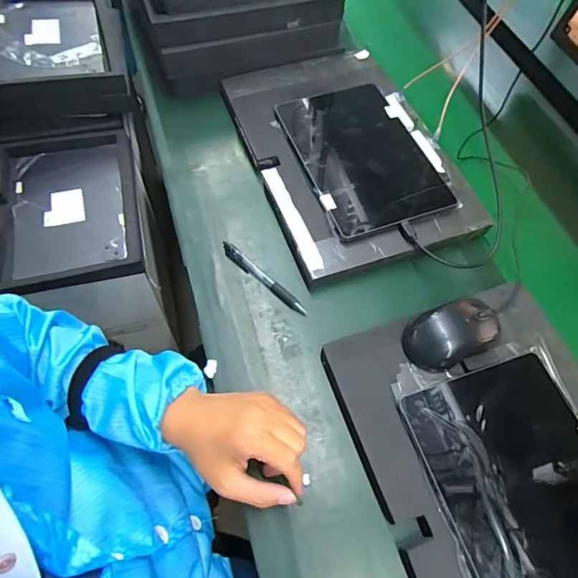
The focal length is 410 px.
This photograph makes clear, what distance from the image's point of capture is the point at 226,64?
0.626 metres

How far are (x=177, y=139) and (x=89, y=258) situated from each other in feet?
0.725

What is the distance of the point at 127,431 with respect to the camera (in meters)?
0.406

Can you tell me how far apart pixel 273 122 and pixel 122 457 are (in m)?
0.479

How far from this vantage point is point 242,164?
0.599 meters

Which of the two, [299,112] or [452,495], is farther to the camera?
[299,112]

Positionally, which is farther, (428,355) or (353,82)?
(353,82)

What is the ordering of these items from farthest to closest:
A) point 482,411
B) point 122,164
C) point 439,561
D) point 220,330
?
point 122,164
point 220,330
point 482,411
point 439,561

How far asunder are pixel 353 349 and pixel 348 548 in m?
0.192

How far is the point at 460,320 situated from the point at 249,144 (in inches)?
14.56

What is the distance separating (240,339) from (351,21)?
71.8 cm

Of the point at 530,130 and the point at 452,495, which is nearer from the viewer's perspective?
the point at 452,495

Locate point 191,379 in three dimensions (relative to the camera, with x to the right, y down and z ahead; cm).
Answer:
(-10.5, 9.8, 44.2)

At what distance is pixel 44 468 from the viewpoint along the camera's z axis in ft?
1.021

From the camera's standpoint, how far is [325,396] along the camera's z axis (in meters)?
0.450

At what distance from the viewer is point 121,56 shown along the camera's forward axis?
0.805m

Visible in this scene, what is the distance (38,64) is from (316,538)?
78.7 cm

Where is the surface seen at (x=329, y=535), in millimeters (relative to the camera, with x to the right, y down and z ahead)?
(39, 238, 395)

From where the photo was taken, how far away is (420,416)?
0.410 m

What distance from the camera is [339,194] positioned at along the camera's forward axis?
523mm

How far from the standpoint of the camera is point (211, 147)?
611 mm

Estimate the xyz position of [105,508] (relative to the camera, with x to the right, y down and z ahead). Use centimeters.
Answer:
(-16.5, 19.6, 36.7)

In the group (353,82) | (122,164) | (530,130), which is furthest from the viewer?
(530,130)
